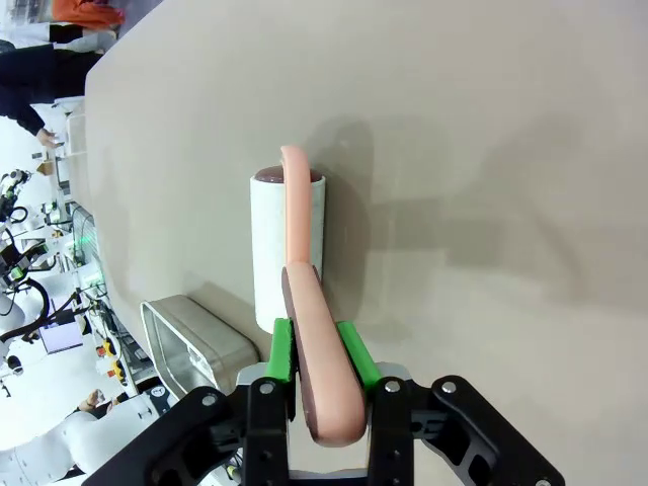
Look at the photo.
Guess how far the point at [271, 219] is from the lens.

Approximately 19.9 centimetres

Guess how far the point at [134, 122] is from the lens.

Approximately 45.1 centimetres

Guess how far the point at [90, 30] is from the lens.

Approximately 297.0 centimetres

Guess how far the point at [333, 440] is from the lens.

Approximately 10.0 centimetres

Guess how far the point at [351, 186] is from the lens.

Approximately 22.0 centimetres

Guess how far the point at [97, 162] is from the lens.

Approximately 64.7 centimetres

the depth at the point at [74, 342]?

Approximately 237.8 centimetres

